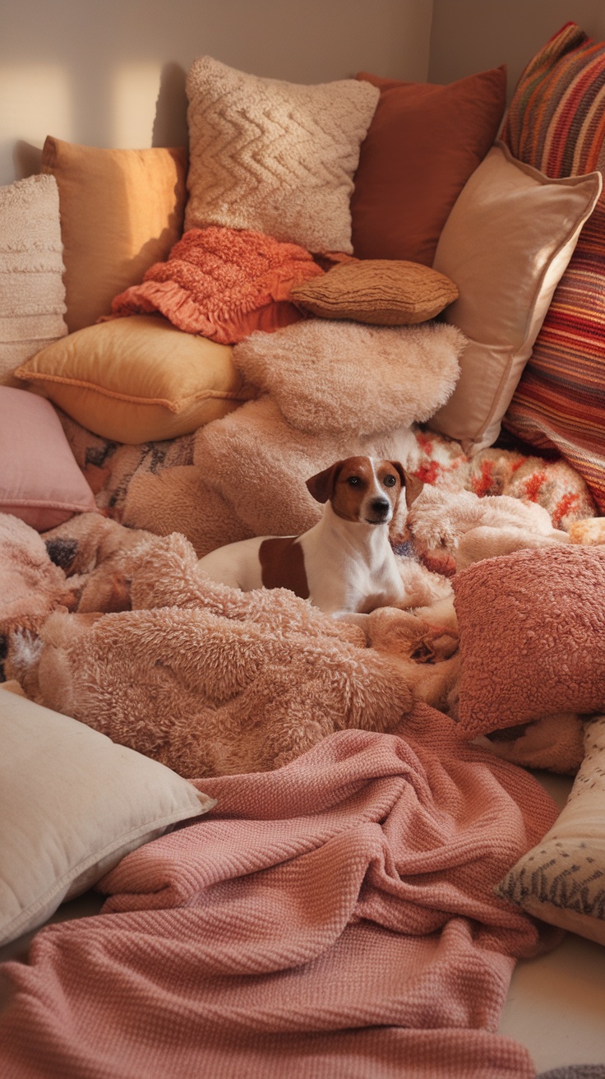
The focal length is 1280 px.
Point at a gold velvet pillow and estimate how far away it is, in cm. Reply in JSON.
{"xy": [138, 380], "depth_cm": 232.9}
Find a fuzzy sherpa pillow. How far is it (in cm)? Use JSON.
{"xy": [353, 372], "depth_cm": 225.4}
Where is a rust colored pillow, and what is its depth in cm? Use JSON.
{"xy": [420, 161], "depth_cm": 259.4}
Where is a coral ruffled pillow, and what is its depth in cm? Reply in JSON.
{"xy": [223, 284], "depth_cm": 243.5}
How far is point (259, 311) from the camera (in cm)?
244.8
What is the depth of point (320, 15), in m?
2.855
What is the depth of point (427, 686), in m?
1.899
